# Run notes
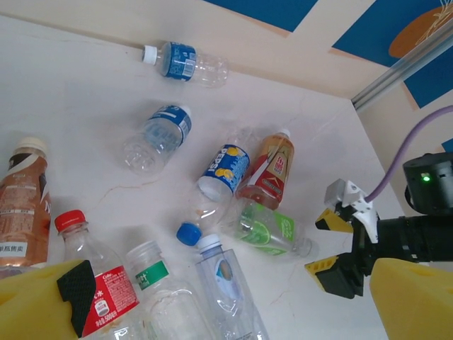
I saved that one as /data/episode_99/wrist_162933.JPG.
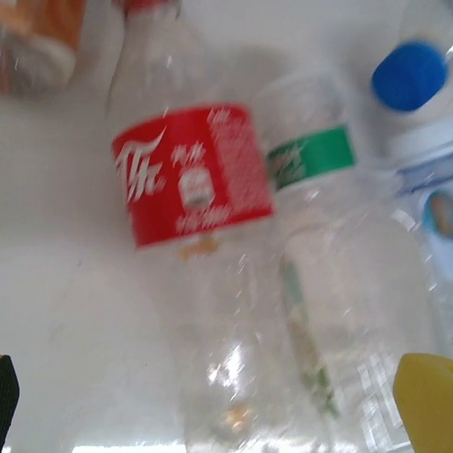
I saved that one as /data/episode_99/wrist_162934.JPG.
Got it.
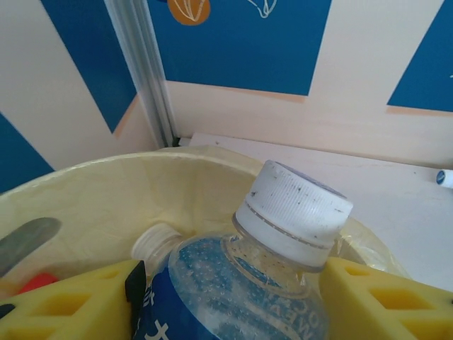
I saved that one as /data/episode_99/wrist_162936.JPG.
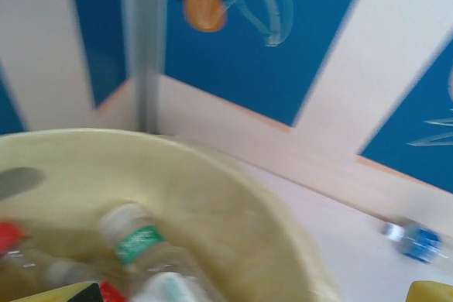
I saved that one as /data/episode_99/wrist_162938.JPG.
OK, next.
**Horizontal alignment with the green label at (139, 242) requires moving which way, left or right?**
Looks like left.

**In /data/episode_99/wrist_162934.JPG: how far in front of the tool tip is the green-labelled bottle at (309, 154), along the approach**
I'd say 9.4 centimeters.

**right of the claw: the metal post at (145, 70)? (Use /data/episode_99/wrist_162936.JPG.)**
no

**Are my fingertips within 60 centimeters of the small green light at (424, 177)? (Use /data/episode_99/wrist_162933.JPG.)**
yes

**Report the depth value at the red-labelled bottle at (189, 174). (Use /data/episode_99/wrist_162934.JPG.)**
Estimated at 13.7 centimeters.

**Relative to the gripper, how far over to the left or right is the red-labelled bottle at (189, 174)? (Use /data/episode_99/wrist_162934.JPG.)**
Looks like 0.5 centimeters left.

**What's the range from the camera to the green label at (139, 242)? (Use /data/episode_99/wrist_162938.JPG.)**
It's 24.7 centimeters away.

